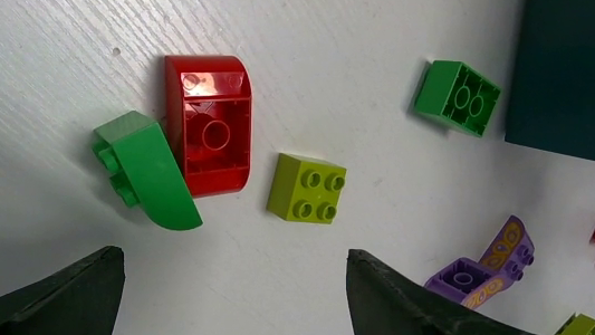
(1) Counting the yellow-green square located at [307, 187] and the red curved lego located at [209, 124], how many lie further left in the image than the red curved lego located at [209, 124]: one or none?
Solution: none
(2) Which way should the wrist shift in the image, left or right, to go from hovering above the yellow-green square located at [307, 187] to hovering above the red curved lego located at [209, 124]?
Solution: left
